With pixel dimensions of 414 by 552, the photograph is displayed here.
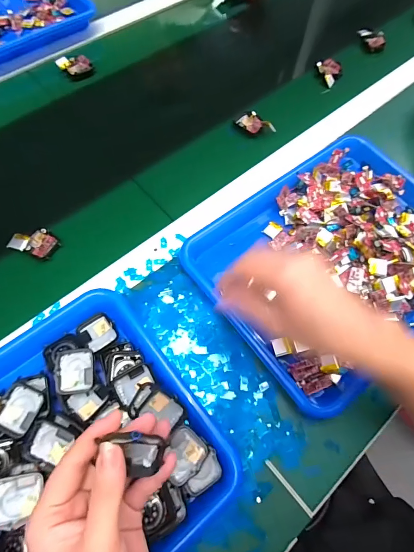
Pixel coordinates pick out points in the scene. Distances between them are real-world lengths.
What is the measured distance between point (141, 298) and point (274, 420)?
200 mm

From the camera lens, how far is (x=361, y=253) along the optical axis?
376mm

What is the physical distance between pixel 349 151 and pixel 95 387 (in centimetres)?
45.0

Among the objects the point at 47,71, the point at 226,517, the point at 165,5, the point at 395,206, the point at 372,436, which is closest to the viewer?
the point at 226,517

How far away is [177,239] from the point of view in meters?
0.421

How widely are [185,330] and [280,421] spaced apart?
14.1cm

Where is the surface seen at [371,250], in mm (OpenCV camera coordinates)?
(194, -30, 383)

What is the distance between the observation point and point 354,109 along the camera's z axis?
0.535 metres

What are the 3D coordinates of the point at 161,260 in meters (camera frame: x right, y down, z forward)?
(-0.057, -0.019, 0.408)

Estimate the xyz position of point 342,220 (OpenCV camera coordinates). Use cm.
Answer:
(16.7, -6.8, 39.8)

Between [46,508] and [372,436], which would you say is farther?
[372,436]

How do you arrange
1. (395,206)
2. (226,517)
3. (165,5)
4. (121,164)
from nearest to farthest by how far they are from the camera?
(226,517), (395,206), (165,5), (121,164)

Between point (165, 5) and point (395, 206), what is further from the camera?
point (165, 5)

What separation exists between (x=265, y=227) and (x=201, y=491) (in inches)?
12.00

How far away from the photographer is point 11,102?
1.678 feet

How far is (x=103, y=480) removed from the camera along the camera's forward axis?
0.203 meters

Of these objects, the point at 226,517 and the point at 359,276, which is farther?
the point at 359,276

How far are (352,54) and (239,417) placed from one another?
2.152ft

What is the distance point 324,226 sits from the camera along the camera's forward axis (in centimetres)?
40.9

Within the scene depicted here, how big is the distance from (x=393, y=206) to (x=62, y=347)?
1.489ft

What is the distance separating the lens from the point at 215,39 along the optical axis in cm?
114.6

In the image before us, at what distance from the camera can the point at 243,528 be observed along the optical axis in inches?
11.91

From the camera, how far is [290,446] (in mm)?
332
